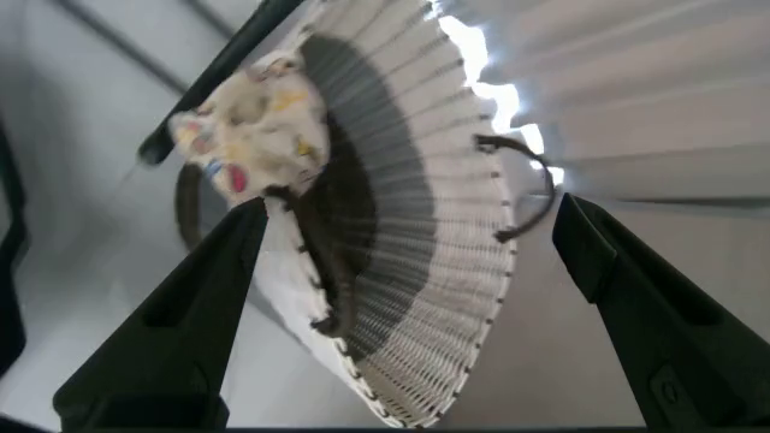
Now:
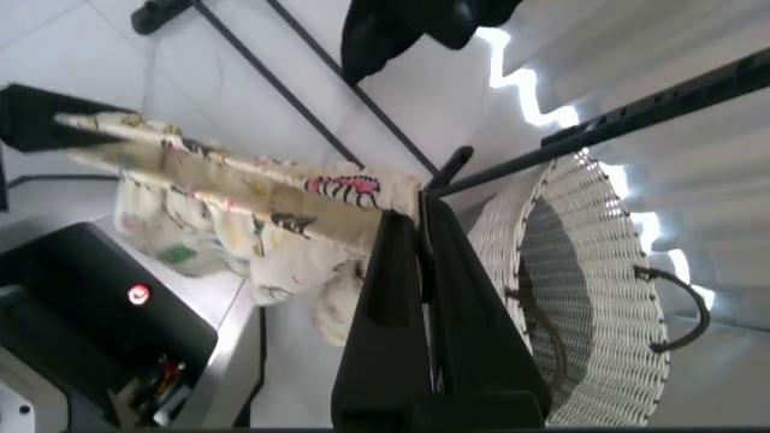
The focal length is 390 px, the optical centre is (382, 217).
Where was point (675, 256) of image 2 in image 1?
[528, 132]
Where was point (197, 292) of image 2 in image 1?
out of view
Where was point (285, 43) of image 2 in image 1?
out of view
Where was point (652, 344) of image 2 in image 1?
[496, 232]
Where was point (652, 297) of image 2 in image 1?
[494, 175]
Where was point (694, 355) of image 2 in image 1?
[543, 232]
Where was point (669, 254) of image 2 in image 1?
[522, 130]
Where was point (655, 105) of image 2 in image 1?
out of view
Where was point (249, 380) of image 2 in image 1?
out of view
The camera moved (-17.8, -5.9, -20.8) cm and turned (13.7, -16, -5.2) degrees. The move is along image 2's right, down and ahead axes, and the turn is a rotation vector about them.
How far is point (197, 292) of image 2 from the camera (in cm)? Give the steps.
Match in image 1: out of view, so can't triangulate
Depth ≈ 58.1 cm
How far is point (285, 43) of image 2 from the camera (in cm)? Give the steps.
Match in image 1: out of view, so can't triangulate
Depth ≈ 92.3 cm
